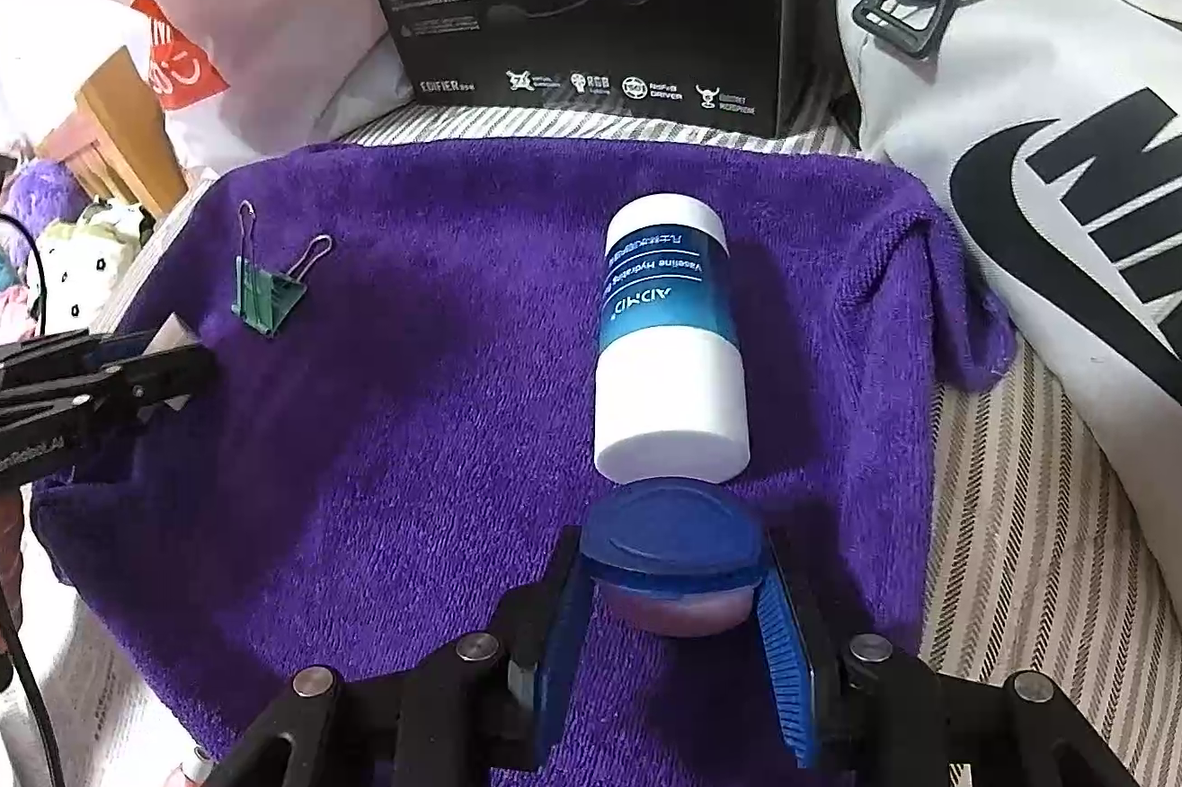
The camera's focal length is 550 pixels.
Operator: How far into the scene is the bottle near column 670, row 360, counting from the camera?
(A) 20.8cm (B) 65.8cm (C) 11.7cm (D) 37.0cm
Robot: C
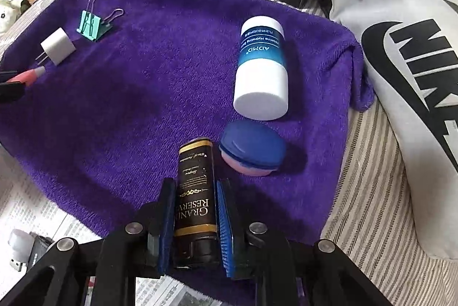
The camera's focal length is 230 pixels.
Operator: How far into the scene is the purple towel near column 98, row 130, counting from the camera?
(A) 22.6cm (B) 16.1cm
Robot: B
